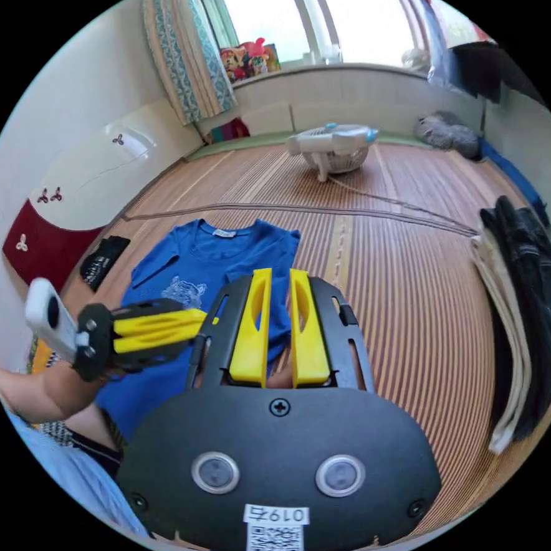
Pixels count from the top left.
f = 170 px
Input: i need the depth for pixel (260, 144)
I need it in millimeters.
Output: About 1291 mm
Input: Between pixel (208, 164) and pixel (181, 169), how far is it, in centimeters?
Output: About 49.1 cm
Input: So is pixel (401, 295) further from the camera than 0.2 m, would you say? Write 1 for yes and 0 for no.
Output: 1
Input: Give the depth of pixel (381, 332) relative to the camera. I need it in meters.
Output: About 0.310 m
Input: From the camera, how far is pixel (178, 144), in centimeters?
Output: About 149.3 cm
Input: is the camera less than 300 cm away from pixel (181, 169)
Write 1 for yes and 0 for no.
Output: 1
